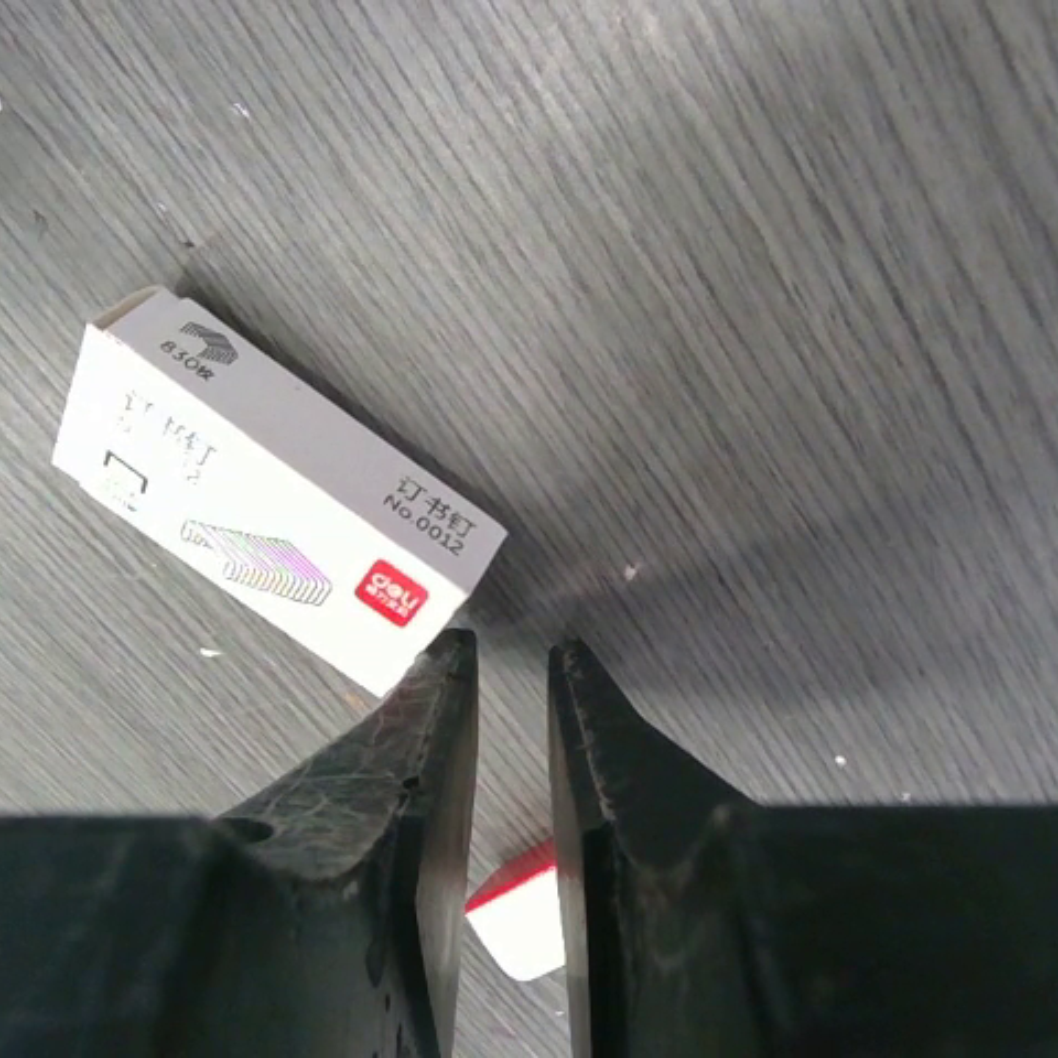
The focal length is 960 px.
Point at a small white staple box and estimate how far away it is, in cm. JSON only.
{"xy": [206, 441], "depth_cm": 12.4}
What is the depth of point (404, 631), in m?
0.129
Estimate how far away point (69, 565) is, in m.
0.174
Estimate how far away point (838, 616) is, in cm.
12.9
